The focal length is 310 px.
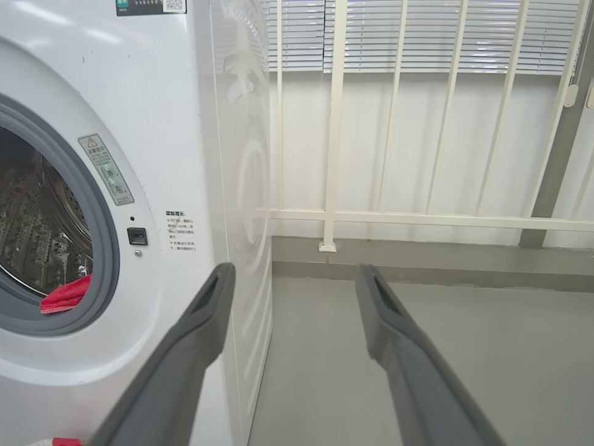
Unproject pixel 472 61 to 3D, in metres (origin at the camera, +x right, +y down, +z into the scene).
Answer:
(0.625, -0.578, 1.077)

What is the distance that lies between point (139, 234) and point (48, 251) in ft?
1.48

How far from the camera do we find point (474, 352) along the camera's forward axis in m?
0.85

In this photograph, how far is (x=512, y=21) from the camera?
1.02 m

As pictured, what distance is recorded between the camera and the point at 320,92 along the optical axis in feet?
3.72

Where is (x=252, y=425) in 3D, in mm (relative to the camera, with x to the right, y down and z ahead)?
(-90, 407, 596)

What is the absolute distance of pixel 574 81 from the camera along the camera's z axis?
105.9cm

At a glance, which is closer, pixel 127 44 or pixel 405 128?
pixel 127 44

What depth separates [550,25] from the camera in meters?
1.00

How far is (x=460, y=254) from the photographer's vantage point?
4.240 feet

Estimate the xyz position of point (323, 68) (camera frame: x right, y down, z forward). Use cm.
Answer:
(9.6, -56.2, 109.4)

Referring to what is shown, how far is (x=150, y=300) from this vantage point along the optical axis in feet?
1.22

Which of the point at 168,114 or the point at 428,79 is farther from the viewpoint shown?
the point at 428,79

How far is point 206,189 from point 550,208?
1481 millimetres

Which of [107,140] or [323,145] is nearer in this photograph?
[107,140]

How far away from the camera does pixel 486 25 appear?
1.03 m

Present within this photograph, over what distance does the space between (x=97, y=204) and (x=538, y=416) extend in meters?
0.93

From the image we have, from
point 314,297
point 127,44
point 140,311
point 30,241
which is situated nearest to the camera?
point 127,44

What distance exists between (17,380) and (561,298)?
4.917ft

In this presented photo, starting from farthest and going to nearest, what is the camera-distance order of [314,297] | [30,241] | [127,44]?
1. [314,297]
2. [30,241]
3. [127,44]

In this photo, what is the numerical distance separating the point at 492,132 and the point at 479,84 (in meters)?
0.19

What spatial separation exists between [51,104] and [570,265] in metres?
1.62

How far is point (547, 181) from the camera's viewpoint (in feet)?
3.99
